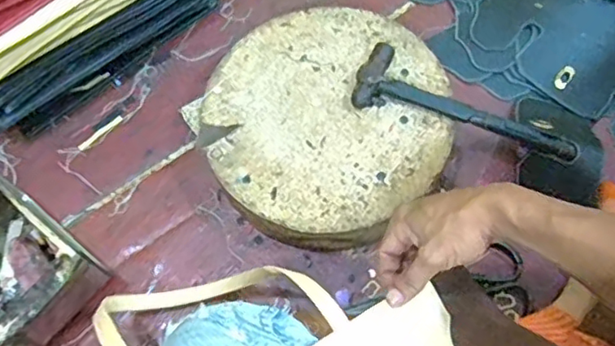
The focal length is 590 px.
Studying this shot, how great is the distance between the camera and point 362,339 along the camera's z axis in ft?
1.67

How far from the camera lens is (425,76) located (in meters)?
0.71

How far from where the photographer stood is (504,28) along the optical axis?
2.650 feet

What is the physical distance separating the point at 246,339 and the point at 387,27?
1.417ft

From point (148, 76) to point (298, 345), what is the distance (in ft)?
1.51

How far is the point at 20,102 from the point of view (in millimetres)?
742

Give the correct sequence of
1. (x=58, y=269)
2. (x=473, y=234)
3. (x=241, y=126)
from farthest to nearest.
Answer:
1. (x=241, y=126)
2. (x=58, y=269)
3. (x=473, y=234)

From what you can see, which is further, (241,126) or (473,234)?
(241,126)

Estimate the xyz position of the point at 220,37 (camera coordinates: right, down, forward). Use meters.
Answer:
(-0.122, -0.192, 0.832)

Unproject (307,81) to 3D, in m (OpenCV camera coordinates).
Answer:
(0.001, -0.113, 0.720)

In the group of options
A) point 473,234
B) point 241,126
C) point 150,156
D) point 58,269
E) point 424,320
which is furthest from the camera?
point 150,156

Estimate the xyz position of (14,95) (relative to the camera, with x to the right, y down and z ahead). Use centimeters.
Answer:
(-35.5, -9.6, 73.6)

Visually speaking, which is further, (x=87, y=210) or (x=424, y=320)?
(x=87, y=210)

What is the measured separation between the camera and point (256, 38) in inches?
29.63

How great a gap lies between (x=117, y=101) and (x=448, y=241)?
51.8 cm

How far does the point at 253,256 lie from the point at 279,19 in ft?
0.99

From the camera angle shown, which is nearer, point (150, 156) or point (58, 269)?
point (58, 269)

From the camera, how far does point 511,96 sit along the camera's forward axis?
2.540 feet

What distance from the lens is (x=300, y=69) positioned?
0.73 m

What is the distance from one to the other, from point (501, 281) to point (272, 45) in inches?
15.57

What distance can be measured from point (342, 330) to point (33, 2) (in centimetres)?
50.8

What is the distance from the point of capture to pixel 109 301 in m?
0.63

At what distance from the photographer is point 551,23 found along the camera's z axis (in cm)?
78.7
